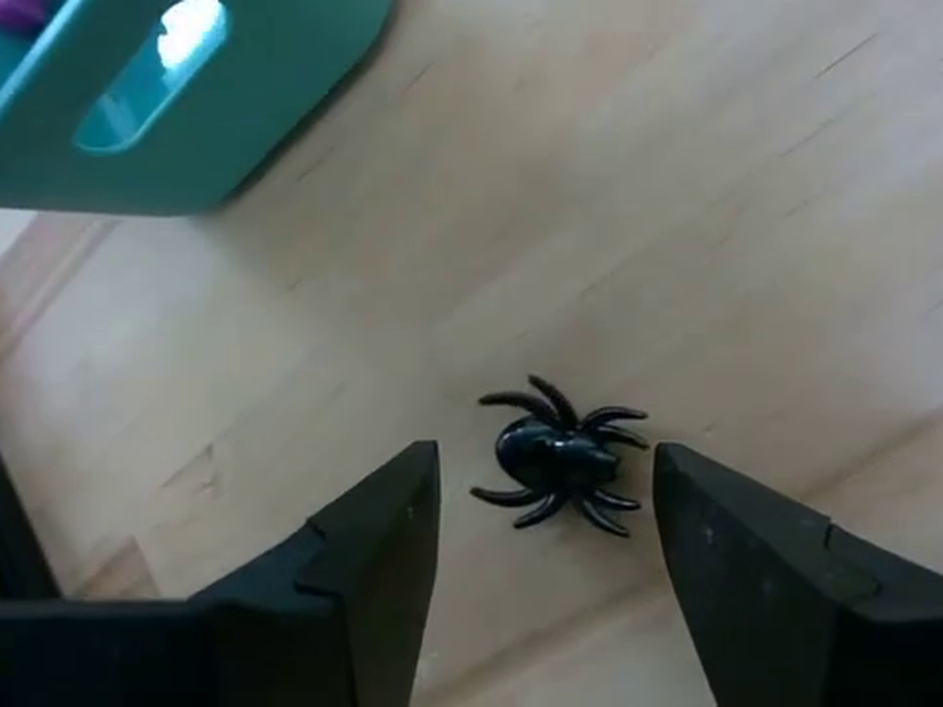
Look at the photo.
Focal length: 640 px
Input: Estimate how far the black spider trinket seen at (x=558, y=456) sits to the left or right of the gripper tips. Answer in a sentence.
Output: To be in line with the black spider trinket seen at (x=558, y=456), the fingertips should slide 0.002 m right.
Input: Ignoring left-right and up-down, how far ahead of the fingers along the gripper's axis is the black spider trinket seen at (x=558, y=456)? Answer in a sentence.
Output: Ignoring sideways offset, the black spider trinket seen at (x=558, y=456) is ahead of the fingertips along the approach axis by 0.007 m.
